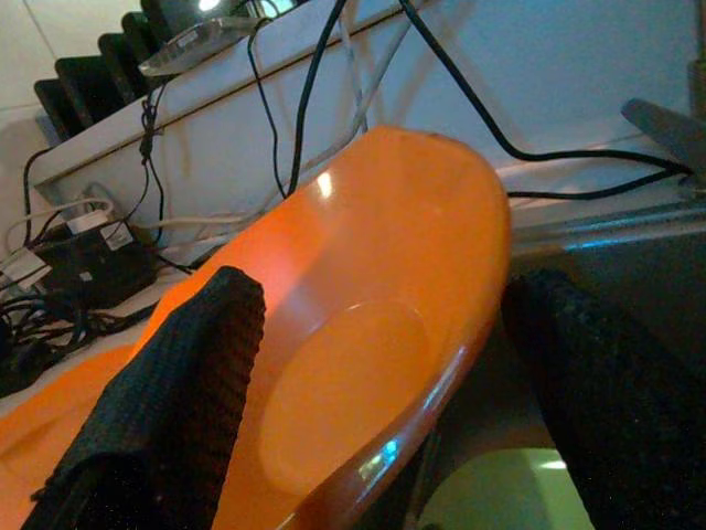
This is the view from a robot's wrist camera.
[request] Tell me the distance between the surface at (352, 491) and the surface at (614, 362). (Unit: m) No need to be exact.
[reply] 0.05 m
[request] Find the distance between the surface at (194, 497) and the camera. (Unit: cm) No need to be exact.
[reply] 6 cm
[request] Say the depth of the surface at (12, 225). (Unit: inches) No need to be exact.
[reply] 27 in
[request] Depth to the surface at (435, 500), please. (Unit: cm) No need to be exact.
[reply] 32 cm
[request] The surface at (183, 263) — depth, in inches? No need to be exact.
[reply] 26 in
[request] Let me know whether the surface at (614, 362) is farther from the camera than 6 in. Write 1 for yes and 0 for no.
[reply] 0
